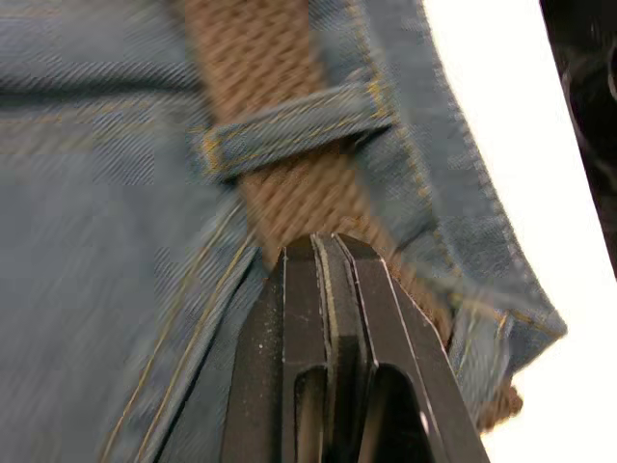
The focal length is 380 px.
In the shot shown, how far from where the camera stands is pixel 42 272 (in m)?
0.085

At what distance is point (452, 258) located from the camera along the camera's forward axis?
0.105 meters

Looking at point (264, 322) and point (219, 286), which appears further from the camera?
point (219, 286)

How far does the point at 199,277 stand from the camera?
0.092 meters

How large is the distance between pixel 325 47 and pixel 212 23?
1.27 inches

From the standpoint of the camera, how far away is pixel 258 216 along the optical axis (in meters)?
0.096

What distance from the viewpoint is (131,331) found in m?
0.085

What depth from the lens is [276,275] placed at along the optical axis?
0.071m

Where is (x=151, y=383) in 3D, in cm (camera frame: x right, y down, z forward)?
(-3.4, 3.4, 8.3)

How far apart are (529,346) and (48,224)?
122 millimetres

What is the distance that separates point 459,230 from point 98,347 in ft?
0.312

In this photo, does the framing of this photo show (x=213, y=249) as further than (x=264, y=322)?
Yes

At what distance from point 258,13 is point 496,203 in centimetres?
8.8

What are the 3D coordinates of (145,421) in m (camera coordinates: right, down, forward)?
(-0.035, 0.042, 0.082)

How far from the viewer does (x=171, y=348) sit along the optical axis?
8.5 centimetres

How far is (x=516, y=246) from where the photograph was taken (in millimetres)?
111

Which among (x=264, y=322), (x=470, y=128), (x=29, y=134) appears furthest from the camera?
(x=470, y=128)

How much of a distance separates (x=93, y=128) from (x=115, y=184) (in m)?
0.016

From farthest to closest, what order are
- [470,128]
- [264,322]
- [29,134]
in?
[470,128]
[29,134]
[264,322]

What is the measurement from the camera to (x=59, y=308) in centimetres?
8.3

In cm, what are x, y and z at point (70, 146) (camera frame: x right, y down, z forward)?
(-5.7, -2.0, 9.2)

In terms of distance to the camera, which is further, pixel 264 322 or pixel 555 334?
pixel 555 334
